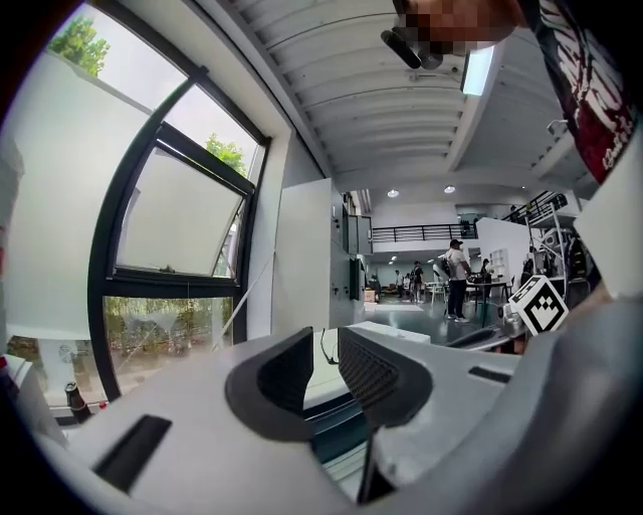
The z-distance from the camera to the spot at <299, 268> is 954 millimeters.
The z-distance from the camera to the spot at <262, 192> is 1204 millimeters.
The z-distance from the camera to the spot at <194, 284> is 727 millimeters.
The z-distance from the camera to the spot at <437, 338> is 1722 millimeters.
